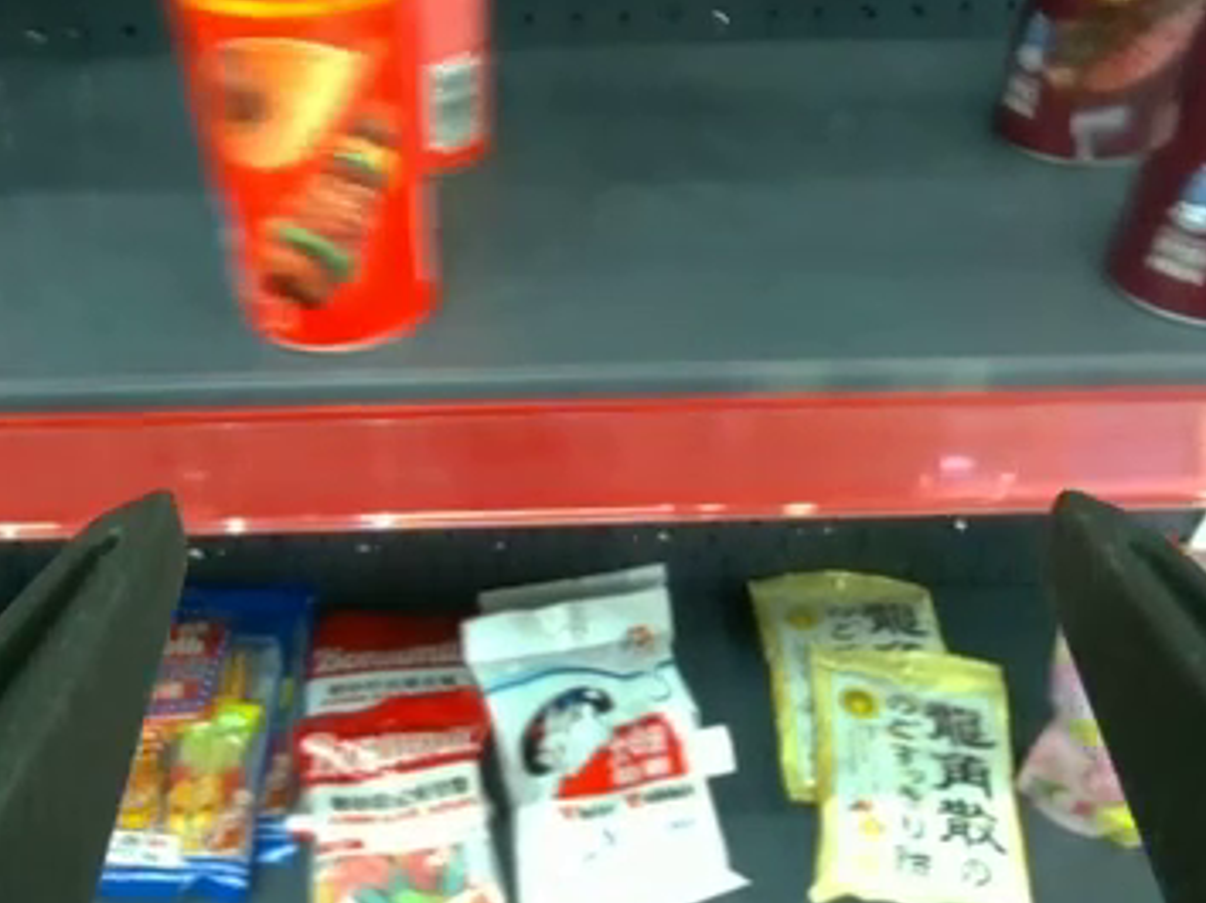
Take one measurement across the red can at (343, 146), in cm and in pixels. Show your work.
Physical size ≈ 6.4 cm
Edges: (205, 156), (420, 141)
Size in pixels = √((420 - 205)² + (156 - 141)²) = 216 px
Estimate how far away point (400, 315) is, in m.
0.377
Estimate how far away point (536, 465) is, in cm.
36.6
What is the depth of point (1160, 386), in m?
0.378
